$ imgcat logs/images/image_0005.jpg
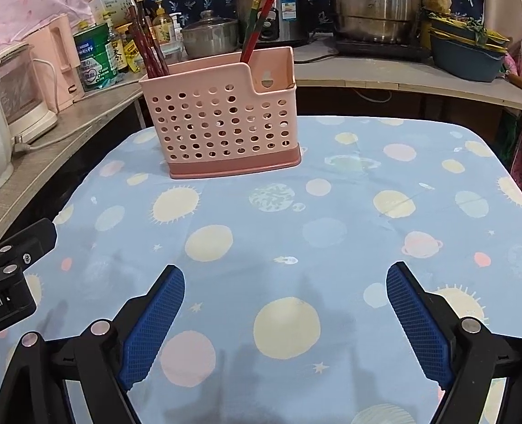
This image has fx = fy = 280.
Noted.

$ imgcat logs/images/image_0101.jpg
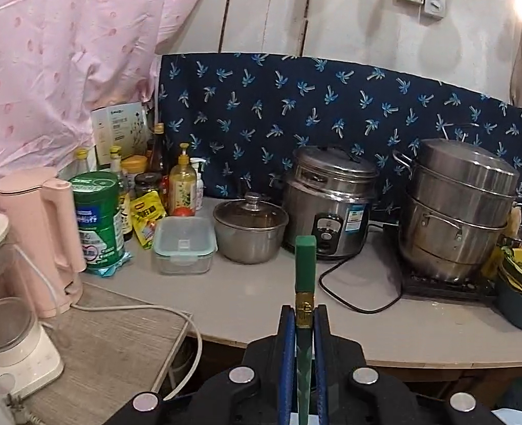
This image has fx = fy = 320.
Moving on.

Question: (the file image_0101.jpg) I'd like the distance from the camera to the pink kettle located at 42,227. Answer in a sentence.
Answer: The estimated depth of the pink kettle located at 42,227 from the camera is 42.5 cm.

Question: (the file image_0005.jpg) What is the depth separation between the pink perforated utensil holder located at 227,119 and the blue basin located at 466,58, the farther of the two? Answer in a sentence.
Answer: The camera's distance to the blue basin located at 466,58 is greater than its distance to the pink perforated utensil holder located at 227,119 by 16.2 cm.

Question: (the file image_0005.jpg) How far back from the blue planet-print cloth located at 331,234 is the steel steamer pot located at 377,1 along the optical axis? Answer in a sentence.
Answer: Seen from the camera, the steel steamer pot located at 377,1 lies further off than the blue planet-print cloth located at 331,234 by about 25.4 cm.

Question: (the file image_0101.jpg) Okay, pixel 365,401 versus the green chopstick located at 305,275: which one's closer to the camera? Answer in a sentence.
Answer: From the camera's viewpoint, the closer of pixel 365,401 and the green chopstick located at 305,275 is pixel 365,401.

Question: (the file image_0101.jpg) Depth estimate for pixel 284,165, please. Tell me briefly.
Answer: The distance from the camera to pixel 284,165 is 102.7 cm.

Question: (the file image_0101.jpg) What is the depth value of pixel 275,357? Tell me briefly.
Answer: The range from the camera to pixel 275,357 is 8.4 cm.

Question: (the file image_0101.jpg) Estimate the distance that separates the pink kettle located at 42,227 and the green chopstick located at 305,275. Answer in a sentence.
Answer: The Euclidean distance from the pink kettle located at 42,227 to the green chopstick located at 305,275 measures 49.2 cm.

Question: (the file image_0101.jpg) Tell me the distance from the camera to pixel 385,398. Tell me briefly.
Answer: The z-distance from the camera to pixel 385,398 is 5.9 cm.

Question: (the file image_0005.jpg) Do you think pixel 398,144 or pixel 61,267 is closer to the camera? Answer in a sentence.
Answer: Of pixel 61,267 and pixel 398,144, the one nearer the lens is pixel 61,267.

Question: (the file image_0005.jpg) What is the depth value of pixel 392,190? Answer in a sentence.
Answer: Seen from the camera, pixel 392,190 lies at a depth of 30.4 cm.

